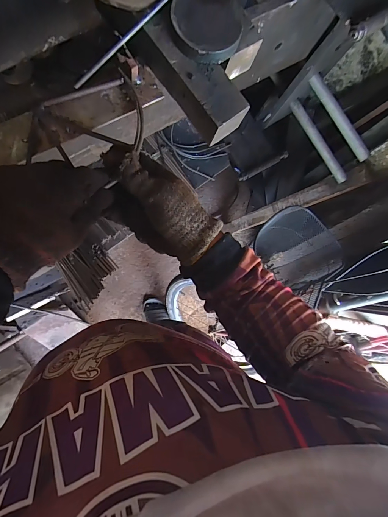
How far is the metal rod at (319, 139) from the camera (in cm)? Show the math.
Edge pixels: (292, 101), (343, 181)
True size ≈ 25.7 cm
Size in the image = √((343 - 292)² + (181 - 101)²) = 95 px
Focal length ≈ 290 px
Distance from the camera = focal length · true size / size in the image = 290 · 25.7 / 95 = 78.5 cm
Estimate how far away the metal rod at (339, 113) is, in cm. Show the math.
Edge pixels: (312, 76), (366, 159)
True size ≈ 23.7 cm
Size in the image = √((366 - 312)² + (159 - 76)²) = 99 px
Distance from the camera = focal length · true size / size in the image = 290 · 23.7 / 99 = 69.4 cm
